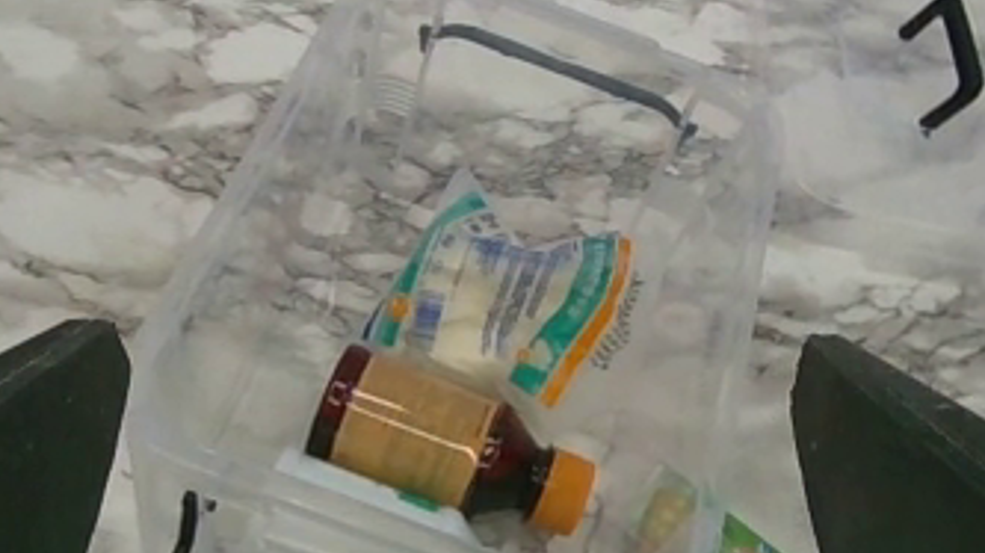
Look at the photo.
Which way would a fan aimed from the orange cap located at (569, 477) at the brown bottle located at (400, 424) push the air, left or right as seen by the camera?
Left
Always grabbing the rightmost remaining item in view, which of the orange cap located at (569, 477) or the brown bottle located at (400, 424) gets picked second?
The brown bottle
